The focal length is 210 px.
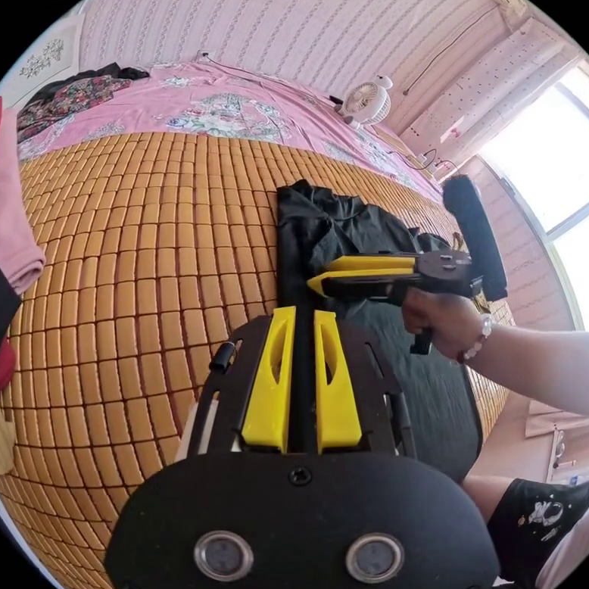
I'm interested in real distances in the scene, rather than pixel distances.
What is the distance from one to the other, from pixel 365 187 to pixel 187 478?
59.1 cm

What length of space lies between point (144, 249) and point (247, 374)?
0.212 m

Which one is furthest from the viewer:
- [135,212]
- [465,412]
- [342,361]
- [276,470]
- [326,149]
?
[326,149]

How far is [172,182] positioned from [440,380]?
52.8 centimetres

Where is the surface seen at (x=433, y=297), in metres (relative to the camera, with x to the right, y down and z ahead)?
(0.132, 0.001, 0.176)

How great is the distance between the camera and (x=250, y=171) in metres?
0.339

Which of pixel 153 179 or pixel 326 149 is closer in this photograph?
pixel 153 179

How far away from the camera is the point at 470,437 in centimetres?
26.6

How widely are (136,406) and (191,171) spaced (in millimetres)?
323

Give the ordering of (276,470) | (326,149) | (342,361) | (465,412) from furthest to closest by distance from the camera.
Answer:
(326,149)
(465,412)
(342,361)
(276,470)

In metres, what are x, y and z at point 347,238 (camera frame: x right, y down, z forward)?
(0.085, -0.091, 0.333)

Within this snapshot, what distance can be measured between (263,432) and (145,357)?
0.160m

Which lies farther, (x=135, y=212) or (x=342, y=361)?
(x=135, y=212)

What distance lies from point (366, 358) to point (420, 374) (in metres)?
0.271

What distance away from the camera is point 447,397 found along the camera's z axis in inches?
11.10

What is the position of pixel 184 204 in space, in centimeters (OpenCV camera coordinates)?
(-14.7, -12.1, 25.2)

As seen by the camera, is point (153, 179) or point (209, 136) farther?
point (209, 136)

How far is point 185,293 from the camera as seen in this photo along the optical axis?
8.02 inches

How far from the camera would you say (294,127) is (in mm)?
512

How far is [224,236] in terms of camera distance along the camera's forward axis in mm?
255

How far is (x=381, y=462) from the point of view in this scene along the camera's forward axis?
0.142 ft

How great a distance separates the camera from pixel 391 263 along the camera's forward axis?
8.00 inches

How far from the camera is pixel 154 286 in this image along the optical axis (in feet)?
0.631
